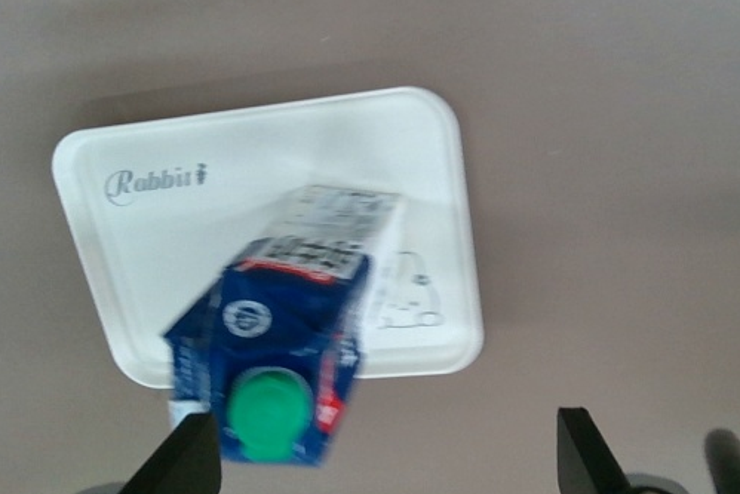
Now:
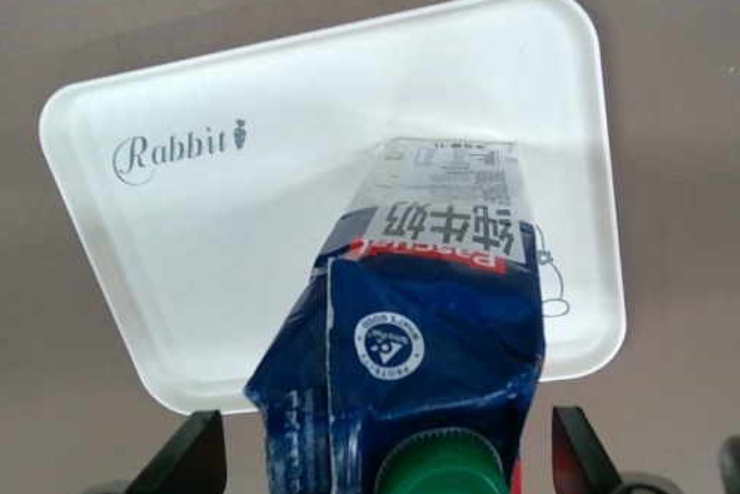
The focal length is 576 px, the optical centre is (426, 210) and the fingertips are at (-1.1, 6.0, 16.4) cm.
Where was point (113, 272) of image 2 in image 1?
[99, 270]
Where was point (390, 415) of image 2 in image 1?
[242, 356]
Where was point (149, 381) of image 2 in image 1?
[120, 359]
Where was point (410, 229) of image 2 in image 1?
[286, 254]
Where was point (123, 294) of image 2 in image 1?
[106, 288]
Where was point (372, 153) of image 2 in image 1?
[294, 195]
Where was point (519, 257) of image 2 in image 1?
[346, 275]
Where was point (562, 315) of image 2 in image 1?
[438, 325]
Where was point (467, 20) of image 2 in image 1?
[366, 106]
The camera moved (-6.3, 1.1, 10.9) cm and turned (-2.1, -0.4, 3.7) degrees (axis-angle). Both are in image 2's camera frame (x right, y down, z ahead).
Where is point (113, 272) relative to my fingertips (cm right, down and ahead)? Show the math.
Same point in image 1: (99, 270)
Lens distortion: small
With the camera's turn undone = (99, 270) rotated by (2.1, 0.4, -3.7) degrees = (109, 269)
Shift in x = 109 - 113 = -4 px, too small to triangulate
Depth: about 34.4 cm
Right of the camera: about -18.9 cm
Down from the camera: about 3.8 cm
Offset = (right, down, depth) - fingertips = (-18.9, 3.8, 34.4) - (-1.1, 6.0, 16.4) = (-17.8, -2.2, 18.0) cm
Would closing now pinch that exact spot? no
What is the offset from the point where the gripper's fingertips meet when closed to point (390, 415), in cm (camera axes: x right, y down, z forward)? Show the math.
Same point in image 1: (242, 356)
Lens distortion: small
With the camera's turn undone = (242, 356) rotated by (2.1, 0.4, -3.7) degrees = (257, 345)
Shift in x = 257 - 390 = -133 px
Pixels from centre = 257 - 426 = -169 px
Depth = (focal length * move right - pixels from centre * move ahead) / shift = (576 * (-6.3) - (-169) * 10.9) / (-133) = (-3628.8 - (-1842.1)) / (-133) = -1786.7 / (-133) = 13.4 cm
Right of the camera = (x - centre x) * depth / focal length = (390 - 426) * 13.4 / 576 = -0.8 cm
Down from the camera = (y - centre y) * depth / focal length = (415 - 210) * 13.4 / 576 = 4.8 cm
Offset = (right, down, depth) - fingertips = (-0.8, 4.8, 13.4) - (-1.1, 6.0, 16.4) = (0.3, -1.2, -3.0) cm
Would closing now pinch that exact spot? maybe
